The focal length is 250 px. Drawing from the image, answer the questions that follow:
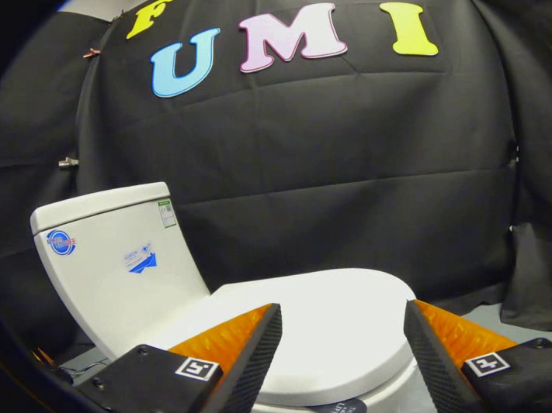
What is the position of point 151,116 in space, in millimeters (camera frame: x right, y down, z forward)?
(-575, -425, 925)

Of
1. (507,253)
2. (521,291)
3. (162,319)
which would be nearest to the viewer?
(162,319)

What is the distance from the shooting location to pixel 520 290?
559 mm

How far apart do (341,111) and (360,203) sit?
358 mm

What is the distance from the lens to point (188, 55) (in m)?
0.82

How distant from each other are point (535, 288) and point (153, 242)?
1238 millimetres

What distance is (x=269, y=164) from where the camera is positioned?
0.84m

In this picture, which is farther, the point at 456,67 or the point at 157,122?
the point at 157,122

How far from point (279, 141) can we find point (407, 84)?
496 millimetres

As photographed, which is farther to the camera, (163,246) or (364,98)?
(364,98)

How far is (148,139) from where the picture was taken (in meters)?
0.95

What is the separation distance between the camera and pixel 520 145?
54.8 cm

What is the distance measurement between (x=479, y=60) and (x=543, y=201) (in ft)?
2.22

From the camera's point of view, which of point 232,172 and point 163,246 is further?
point 232,172

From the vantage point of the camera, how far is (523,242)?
58.8 centimetres

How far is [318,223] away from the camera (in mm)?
843

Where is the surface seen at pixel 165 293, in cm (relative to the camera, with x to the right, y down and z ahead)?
(-26.6, 22.1, 49.7)

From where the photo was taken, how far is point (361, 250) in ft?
2.72

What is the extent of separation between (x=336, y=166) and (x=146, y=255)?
635 mm

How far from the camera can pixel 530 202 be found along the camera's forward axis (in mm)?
553

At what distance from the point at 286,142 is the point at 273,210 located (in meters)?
0.27

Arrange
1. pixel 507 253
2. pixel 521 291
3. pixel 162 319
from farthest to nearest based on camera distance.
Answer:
pixel 507 253
pixel 521 291
pixel 162 319

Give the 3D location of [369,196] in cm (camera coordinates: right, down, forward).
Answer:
(30.7, -3.8, 78.2)
